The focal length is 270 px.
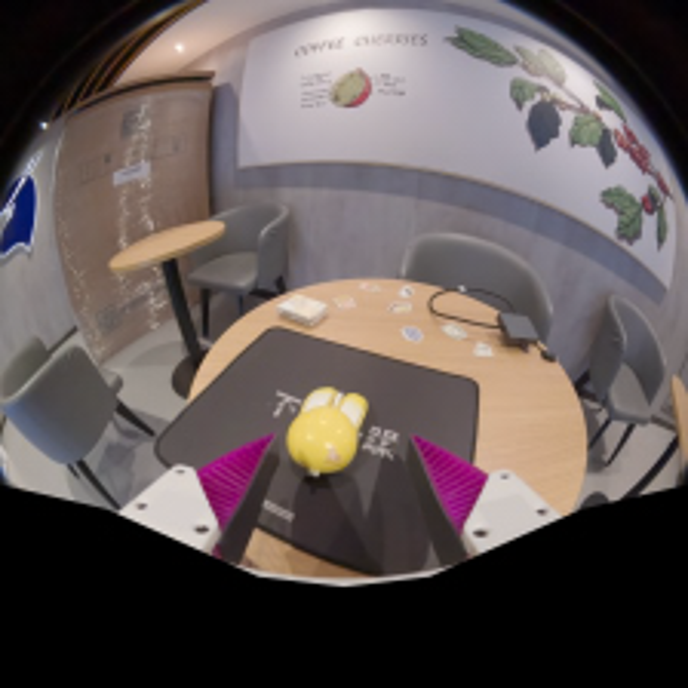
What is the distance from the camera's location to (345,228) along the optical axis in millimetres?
1452

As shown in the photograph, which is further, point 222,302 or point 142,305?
point 222,302

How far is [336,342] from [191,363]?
1435mm

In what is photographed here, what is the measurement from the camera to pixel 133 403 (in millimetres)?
1166

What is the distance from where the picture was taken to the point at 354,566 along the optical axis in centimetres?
15.0

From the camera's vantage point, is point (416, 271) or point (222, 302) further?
point (222, 302)

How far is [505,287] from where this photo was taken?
1.001 metres

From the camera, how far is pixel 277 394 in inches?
11.31

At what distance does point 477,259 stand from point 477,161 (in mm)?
492

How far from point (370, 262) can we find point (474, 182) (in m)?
0.760

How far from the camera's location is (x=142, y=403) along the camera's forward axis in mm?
1179

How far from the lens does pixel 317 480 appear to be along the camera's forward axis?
211 millimetres

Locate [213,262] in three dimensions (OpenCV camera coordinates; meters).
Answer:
(-0.861, -0.529, 1.566)

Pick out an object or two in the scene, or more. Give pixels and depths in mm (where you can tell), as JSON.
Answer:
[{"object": "round wooden table", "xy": [370, 311], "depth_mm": 442}, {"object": "yellow mouse", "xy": [324, 440], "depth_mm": 200}, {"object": "black mat", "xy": [431, 400], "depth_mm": 288}, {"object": "wide poster", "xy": [462, 99]}, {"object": "floor", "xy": [152, 373], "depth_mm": 1375}]

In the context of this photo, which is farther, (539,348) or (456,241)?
(456,241)

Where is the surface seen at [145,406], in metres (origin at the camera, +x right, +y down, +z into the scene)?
(-1.114, 0.359, 1.166)

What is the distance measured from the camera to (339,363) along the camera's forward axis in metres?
0.332

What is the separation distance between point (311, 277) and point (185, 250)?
108.6 centimetres
